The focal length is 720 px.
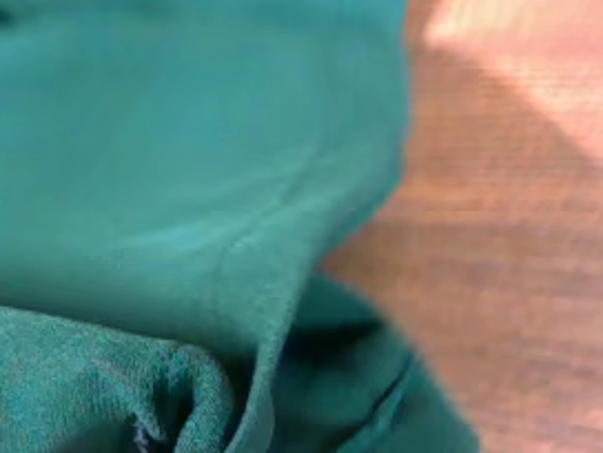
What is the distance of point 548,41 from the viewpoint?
0.744 ft

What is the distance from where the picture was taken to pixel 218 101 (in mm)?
245

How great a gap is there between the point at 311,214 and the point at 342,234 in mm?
13

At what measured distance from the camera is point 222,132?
244 mm

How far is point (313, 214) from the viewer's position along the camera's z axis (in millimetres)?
238

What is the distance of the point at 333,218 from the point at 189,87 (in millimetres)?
67

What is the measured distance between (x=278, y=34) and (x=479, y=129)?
72 millimetres

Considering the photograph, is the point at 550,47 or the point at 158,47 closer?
the point at 550,47

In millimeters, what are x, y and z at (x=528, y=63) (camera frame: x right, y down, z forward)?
(68, -50, 229)

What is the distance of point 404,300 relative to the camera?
0.806 feet

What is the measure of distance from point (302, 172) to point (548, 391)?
100mm

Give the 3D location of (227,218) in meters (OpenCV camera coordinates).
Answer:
(-0.026, -0.003, 0.244)

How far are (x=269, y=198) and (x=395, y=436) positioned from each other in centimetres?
8.4

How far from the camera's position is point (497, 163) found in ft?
0.768

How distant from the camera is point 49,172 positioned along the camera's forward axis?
0.256 m

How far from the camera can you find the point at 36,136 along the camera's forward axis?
25.6 centimetres

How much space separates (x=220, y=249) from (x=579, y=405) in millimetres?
118

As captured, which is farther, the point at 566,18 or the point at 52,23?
the point at 52,23

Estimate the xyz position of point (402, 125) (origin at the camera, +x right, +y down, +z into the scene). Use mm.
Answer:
(31, -33, 237)

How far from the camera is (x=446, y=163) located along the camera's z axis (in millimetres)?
239
